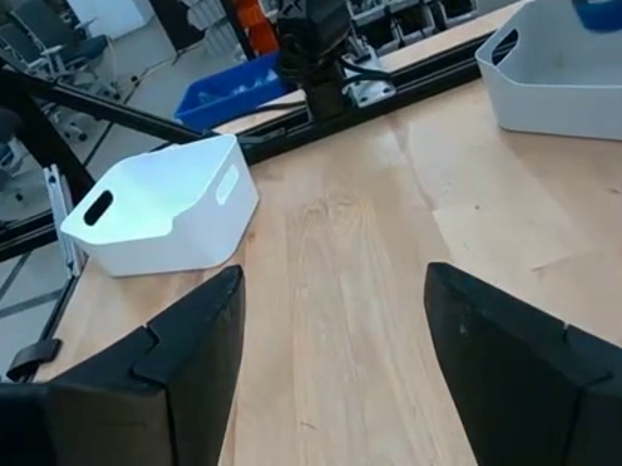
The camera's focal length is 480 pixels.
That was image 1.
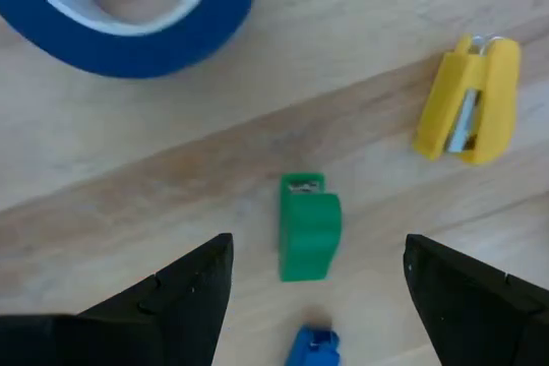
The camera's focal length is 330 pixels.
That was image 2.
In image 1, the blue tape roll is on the right.
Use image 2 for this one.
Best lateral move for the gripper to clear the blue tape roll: right.
